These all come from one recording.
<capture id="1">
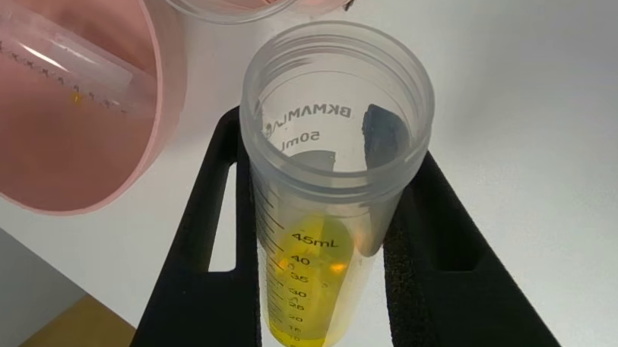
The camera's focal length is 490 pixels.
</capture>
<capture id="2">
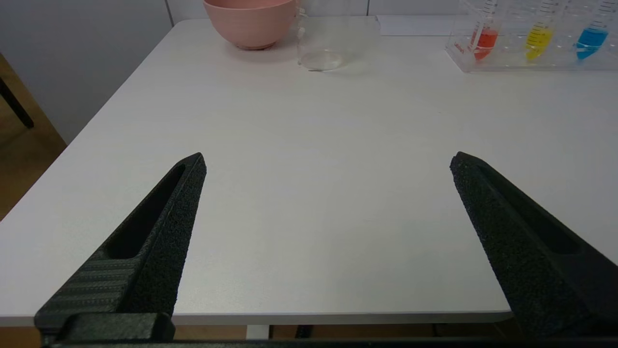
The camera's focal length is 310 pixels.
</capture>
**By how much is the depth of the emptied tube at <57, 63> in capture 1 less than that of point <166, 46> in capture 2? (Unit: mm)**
268 millimetres.

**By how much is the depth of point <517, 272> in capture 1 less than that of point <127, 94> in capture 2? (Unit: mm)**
141 millimetres.

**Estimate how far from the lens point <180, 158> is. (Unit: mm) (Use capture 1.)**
315 millimetres.

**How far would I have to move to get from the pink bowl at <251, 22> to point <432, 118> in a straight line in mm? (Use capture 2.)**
289 millimetres.

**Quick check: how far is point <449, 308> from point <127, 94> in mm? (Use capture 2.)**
444 millimetres.

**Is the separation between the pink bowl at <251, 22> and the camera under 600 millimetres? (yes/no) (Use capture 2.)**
Yes.

